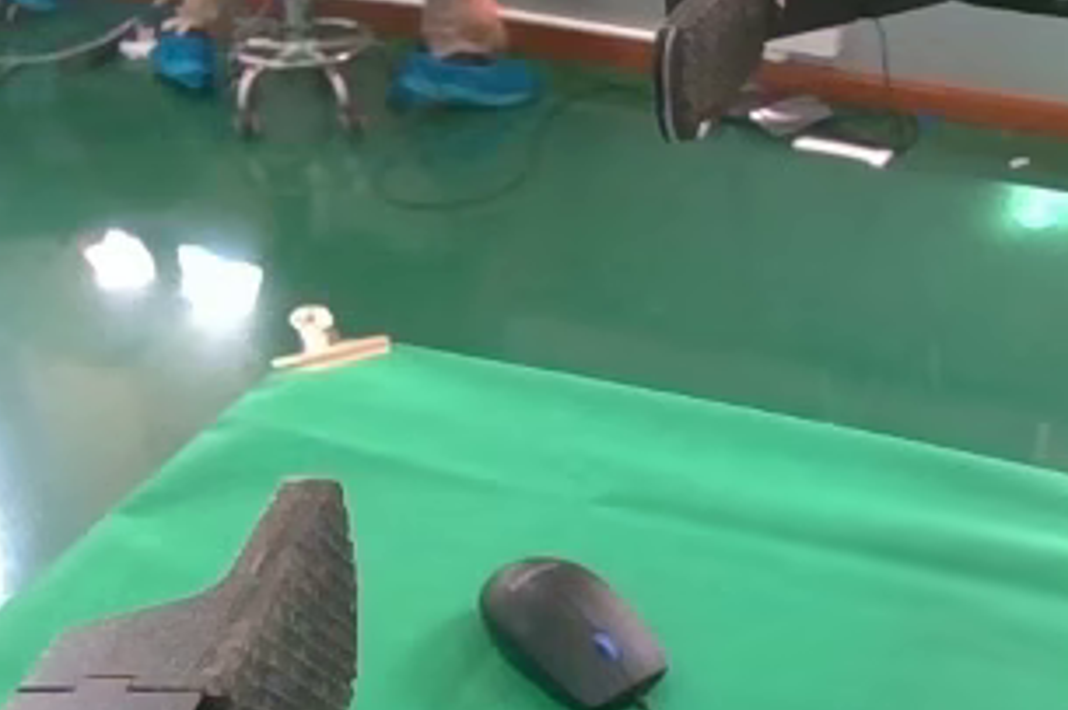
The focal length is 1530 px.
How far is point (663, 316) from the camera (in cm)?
266.1
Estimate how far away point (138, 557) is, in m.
0.806
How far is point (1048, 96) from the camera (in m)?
3.326
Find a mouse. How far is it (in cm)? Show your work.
Position in the image: (569, 631)
Edges: (527, 677), (614, 591)
Apparent span = √((614 − 527)² + (677 − 591)²) = 122 px
True span ≈ 6.0 cm
Distance = focal length × true span ÷ apparent span = 1530 × 6.0 ÷ 122 = 75.2 cm
